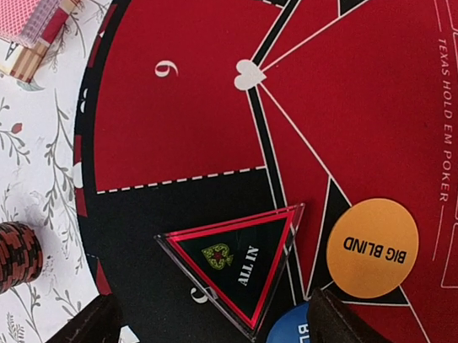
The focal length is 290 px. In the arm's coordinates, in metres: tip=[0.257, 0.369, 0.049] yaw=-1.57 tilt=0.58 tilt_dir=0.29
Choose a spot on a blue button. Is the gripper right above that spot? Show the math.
Blue button: pixel (296, 340)
Spot straight below the gripper: (226, 280)
Error right in the image ≈ 0.034 m
Error up in the image ≈ -0.030 m
Image right, in the arm's axes = (cos(yaw), sin(yaw)) = (cos(-1.57), sin(-1.57)) = (0.001, -1.000)
Image up, in the arm's axes = (-sin(yaw), cos(yaw)) = (1.000, 0.001)
Move = error right × image right + error up × image up = 0.034 × (0.001, -1.000) + (-0.030) × (1.000, 0.001) = (-0.030, -0.034) m
Goal = tip + move = (0.257, 0.369) + (-0.030, -0.034) = (0.227, 0.335) m
Distance to move = √((-0.030)² + (-0.034)²) = 0.045 m
Lined up (within 0.02 m)? 0.045 ≥ 0.02, so no
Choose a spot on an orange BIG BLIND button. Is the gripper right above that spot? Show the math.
Orange BIG BLIND button: pixel (372, 249)
Spot straight below the gripper: (226, 280)
Error right in the image ≈ 0.071 m
Error up in the image ≈ 0.013 m
Image right, in the arm's axes = (cos(yaw), sin(yaw)) = (cos(-1.57), sin(-1.57)) = (0.001, -1.000)
Image up, in the arm's axes = (-sin(yaw), cos(yaw)) = (1.000, 0.001)
Move = error right × image right + error up × image up = 0.071 × (0.001, -1.000) + 0.013 × (1.000, 0.001) = (0.013, -0.071) m
Goal = tip + move = (0.257, 0.369) + (0.013, -0.071) = (0.270, 0.298) m
Distance to move = √(0.013² + (-0.071)²) = 0.072 m
Lined up (within 0.02 m)? 0.072 ≥ 0.02, so no
